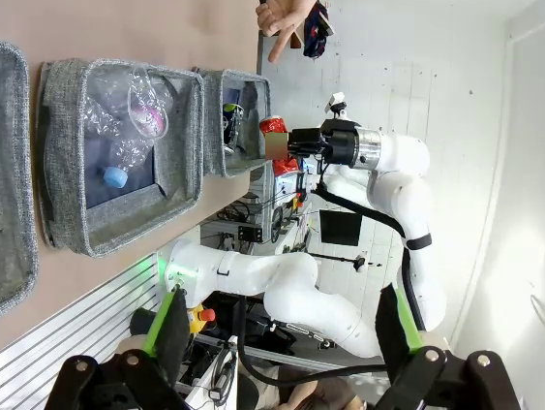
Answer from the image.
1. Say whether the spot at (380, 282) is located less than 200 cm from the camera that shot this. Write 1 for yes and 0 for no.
0
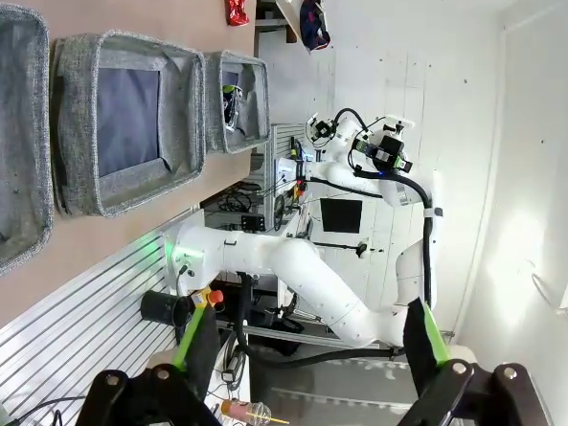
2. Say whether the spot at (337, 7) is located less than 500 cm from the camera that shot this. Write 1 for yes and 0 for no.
1
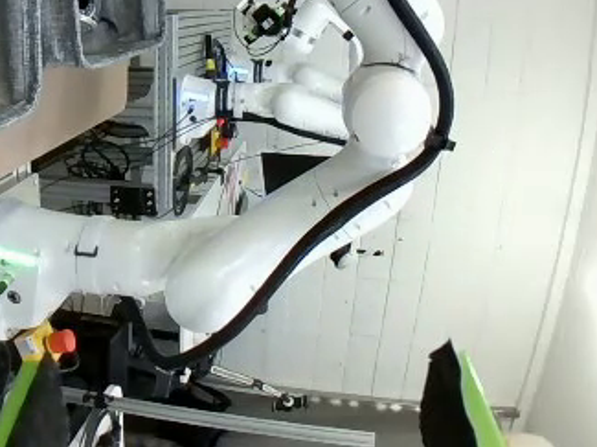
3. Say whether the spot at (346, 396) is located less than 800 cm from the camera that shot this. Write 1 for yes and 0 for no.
1
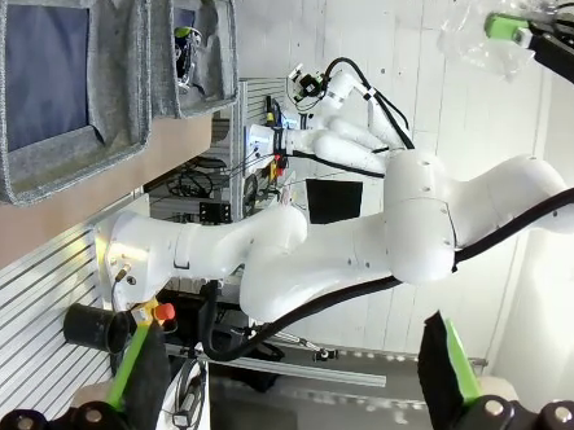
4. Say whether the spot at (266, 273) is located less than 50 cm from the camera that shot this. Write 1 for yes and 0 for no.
0
